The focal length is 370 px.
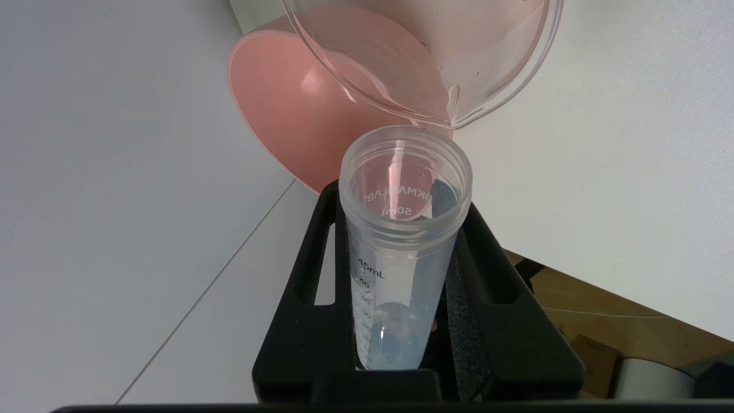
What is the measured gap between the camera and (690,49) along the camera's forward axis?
16.3cm

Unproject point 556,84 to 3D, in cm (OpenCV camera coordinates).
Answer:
(11.0, -6.8, 20.9)

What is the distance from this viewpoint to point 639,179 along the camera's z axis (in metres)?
0.228

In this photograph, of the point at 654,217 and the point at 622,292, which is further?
the point at 622,292

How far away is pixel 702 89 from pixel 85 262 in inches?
15.20

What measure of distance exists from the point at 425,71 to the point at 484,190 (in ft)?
0.470

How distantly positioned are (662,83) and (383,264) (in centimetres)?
17.8

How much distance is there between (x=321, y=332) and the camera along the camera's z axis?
0.238ft

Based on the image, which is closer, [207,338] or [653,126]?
[653,126]

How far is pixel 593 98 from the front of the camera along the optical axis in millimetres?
203

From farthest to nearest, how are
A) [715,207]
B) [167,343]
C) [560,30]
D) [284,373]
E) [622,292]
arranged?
1. [167,343]
2. [622,292]
3. [715,207]
4. [560,30]
5. [284,373]

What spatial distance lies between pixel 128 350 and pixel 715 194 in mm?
452

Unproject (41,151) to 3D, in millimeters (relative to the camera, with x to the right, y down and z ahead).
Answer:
(-192, -31, 218)

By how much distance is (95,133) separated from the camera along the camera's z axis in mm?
240

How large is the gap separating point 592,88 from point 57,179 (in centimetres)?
32.2

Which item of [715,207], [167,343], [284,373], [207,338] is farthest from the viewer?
[207,338]

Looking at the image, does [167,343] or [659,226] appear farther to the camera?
[167,343]

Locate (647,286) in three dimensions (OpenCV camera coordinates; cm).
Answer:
(23.4, 6.8, 30.2)

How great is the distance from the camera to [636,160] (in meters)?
0.219

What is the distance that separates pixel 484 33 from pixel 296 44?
0.116 metres

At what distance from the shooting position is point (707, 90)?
0.171 meters

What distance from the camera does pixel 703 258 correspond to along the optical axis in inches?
9.81

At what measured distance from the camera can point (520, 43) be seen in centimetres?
20.2
